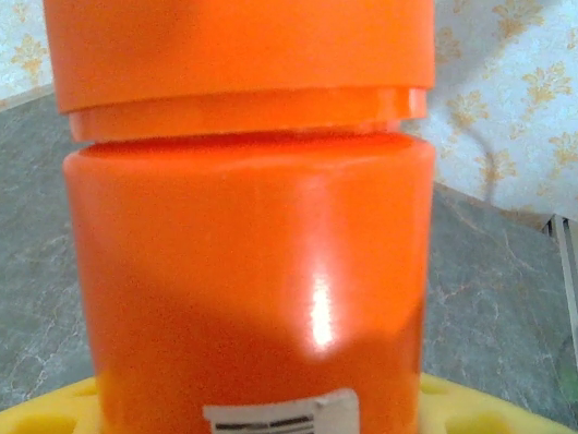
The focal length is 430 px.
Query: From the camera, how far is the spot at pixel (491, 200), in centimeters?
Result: 66.5cm.
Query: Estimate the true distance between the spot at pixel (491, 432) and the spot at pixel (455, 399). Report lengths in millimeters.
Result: 7mm.
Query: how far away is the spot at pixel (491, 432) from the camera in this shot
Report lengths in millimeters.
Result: 68mm.
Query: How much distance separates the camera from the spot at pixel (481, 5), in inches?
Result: 21.6in.
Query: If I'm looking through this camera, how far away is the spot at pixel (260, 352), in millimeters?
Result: 49mm.
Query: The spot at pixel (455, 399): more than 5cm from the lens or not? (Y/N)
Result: Y.
